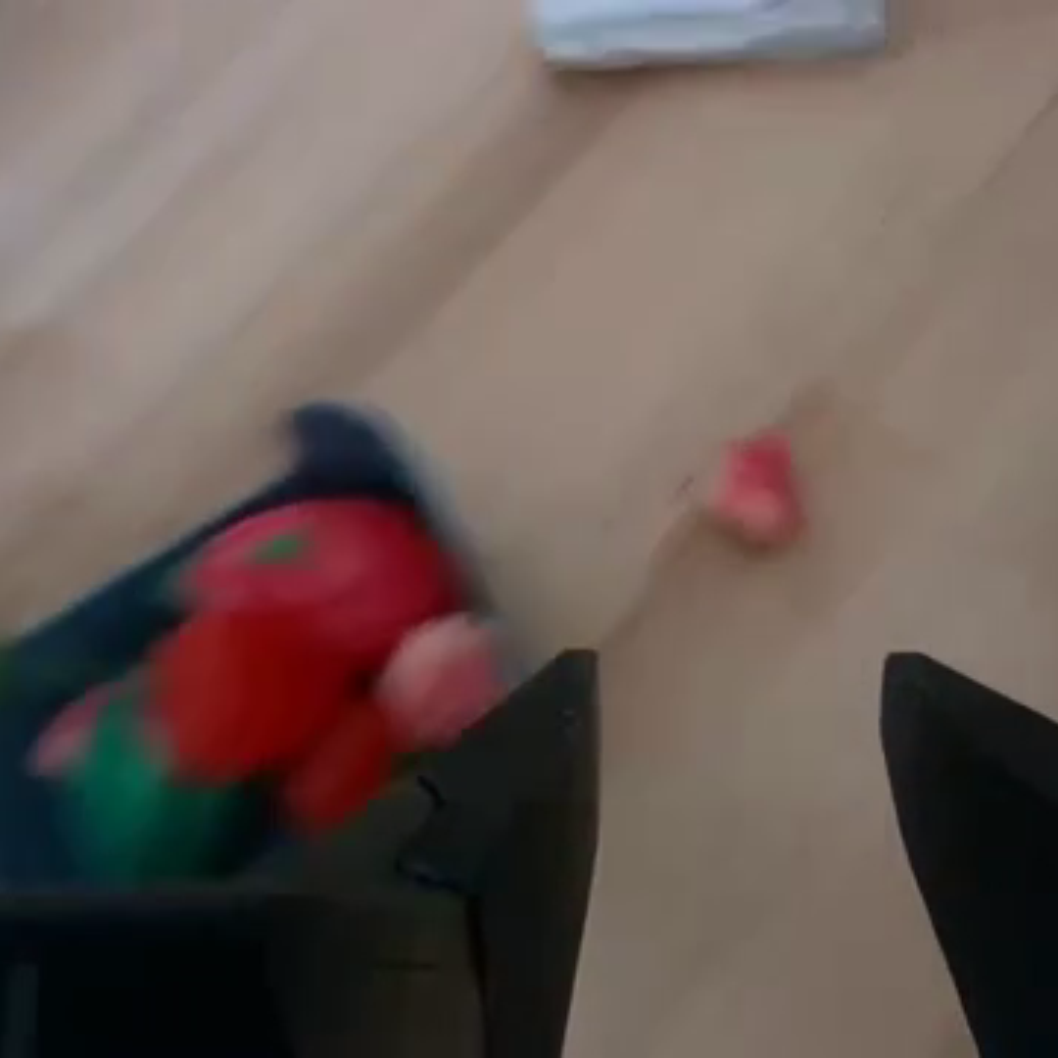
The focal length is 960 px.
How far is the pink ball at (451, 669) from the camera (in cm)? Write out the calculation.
Real size ≈ 3.2 cm
Endpoints: (389, 724), (491, 636)
Size in the image = √((491 − 389)² + (724 − 636)²) = 135 px
Distance = focal length × real size ÷ size in the image = 960 × 3.2 ÷ 135 = 22.8 cm
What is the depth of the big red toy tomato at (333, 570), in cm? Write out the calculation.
Real size ≈ 5.7 cm
Endpoints: (228, 532), (444, 610)
Size in the image = √((444 − 228)² + (610 − 532)²) = 230 px
Distance = focal length × real size ÷ size in the image = 960 × 5.7 ÷ 230 = 23.8 cm
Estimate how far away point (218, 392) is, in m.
0.307
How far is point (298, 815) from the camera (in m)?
0.230
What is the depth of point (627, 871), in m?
0.245
